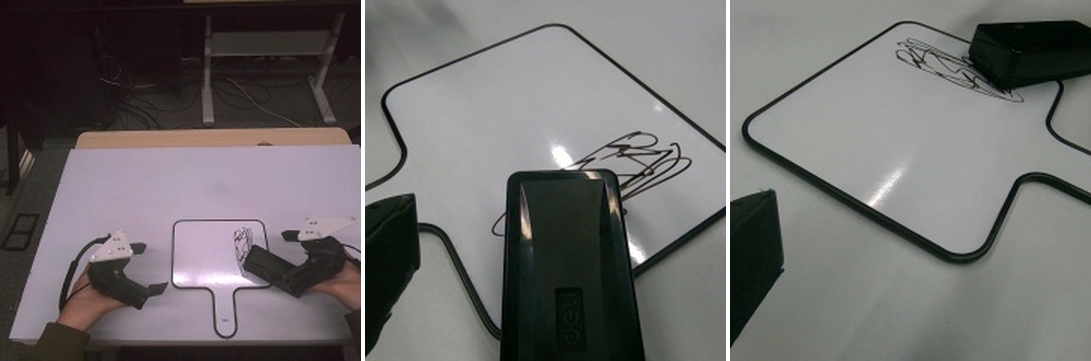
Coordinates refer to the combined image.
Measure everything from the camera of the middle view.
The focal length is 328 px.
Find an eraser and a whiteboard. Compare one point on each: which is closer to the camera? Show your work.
Eraser: pixel (564, 263), depth ≈ 12.7 cm
Whiteboard: pixel (523, 113), depth ≈ 22.1 cm
Depths: 12.7 < 22.1
Answer: eraser
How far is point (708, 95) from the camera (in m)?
0.222
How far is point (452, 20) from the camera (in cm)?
30.2
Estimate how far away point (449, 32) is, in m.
0.290
